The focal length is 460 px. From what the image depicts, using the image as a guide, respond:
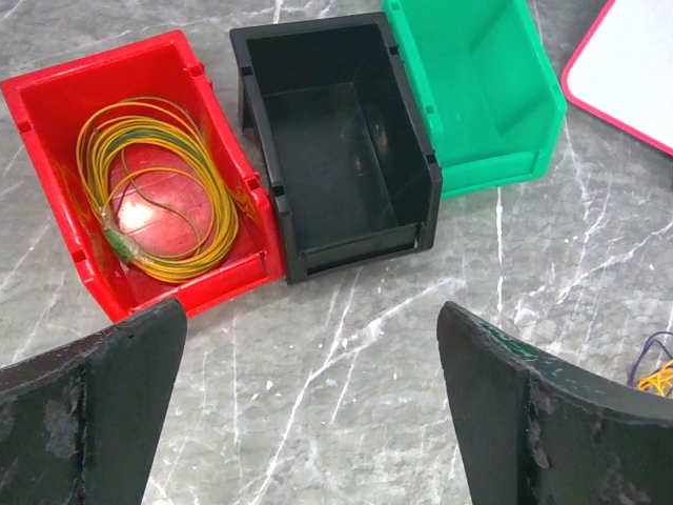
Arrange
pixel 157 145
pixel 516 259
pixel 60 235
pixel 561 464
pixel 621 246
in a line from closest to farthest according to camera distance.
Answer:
1. pixel 561 464
2. pixel 60 235
3. pixel 157 145
4. pixel 516 259
5. pixel 621 246

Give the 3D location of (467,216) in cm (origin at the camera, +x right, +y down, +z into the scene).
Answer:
(11.8, -3.3, 41.1)

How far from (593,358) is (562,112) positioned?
0.217 meters

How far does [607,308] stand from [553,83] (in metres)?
0.209

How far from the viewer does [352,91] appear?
0.412 metres

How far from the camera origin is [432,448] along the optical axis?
359 millimetres

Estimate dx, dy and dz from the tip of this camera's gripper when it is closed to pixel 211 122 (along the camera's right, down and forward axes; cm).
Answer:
(-7.5, -10.5, 15.4)

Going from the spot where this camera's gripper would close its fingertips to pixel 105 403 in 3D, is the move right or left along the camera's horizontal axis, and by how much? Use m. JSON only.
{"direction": "left", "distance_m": 0.041}

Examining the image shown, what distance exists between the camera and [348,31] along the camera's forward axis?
0.340m

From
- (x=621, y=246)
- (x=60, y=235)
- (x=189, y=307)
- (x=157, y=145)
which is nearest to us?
(x=189, y=307)

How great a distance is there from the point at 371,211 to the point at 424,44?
0.179m

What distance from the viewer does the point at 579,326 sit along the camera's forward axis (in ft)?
1.346

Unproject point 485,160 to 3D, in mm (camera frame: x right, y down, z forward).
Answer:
(122, -75, 374)

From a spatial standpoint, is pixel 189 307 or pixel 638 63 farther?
pixel 638 63

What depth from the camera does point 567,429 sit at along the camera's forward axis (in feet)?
0.231

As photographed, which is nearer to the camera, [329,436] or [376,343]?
[329,436]

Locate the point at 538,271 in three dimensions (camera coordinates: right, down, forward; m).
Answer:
(0.184, 0.018, 0.414)

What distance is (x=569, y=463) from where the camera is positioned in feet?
0.228

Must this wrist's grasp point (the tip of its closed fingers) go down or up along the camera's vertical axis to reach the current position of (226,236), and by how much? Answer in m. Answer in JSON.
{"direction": "up", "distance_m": 0.031}

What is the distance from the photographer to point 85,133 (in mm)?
332

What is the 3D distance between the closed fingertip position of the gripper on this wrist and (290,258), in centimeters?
16.9

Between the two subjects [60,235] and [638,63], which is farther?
[638,63]

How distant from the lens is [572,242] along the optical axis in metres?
0.428

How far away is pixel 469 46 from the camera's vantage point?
43.9cm

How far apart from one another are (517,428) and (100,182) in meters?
0.334

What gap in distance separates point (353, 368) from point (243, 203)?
0.155 metres

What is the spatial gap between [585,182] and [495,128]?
0.346 ft
